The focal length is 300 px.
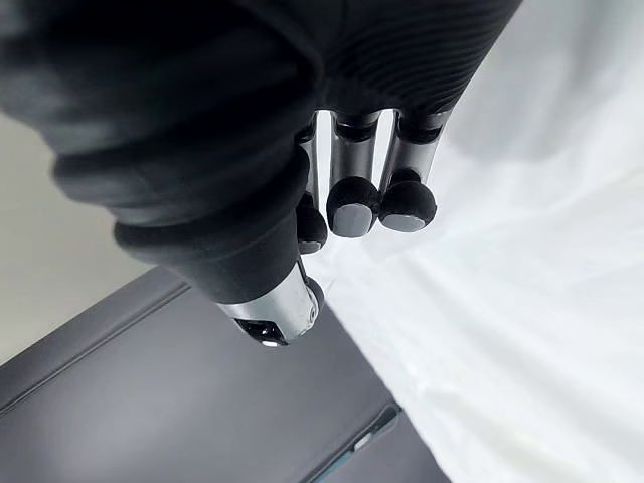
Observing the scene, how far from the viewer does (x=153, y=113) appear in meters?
0.043

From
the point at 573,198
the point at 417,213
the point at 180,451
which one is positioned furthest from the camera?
the point at 180,451

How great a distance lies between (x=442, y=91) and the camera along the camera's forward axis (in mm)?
80

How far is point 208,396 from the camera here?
933 millimetres

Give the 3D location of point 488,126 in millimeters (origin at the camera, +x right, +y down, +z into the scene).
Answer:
(111, -80, 193)

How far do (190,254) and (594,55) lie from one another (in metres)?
0.194

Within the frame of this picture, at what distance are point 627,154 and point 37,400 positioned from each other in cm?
133.8

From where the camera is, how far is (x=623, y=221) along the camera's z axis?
154mm

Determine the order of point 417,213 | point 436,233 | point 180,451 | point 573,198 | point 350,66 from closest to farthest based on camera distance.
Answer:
point 350,66 < point 417,213 < point 573,198 < point 436,233 < point 180,451

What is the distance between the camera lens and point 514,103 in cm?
17.5

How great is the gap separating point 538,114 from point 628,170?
53 millimetres

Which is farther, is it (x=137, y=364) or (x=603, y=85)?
(x=137, y=364)

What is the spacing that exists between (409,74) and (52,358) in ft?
4.077

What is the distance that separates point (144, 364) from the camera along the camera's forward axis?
3.052 feet

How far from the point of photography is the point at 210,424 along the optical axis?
92.7cm

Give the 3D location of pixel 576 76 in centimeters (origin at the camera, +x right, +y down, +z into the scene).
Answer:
(12.8, -8.6, 14.6)

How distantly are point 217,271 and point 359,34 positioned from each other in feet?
0.189

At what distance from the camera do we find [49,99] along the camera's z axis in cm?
4.2

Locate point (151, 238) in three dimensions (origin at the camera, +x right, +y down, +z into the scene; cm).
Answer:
(-3.2, -0.3, 6.1)

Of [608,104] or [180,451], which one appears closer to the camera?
[608,104]

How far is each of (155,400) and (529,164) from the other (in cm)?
108.4

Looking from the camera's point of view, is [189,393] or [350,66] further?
[189,393]

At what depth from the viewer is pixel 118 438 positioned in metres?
0.907
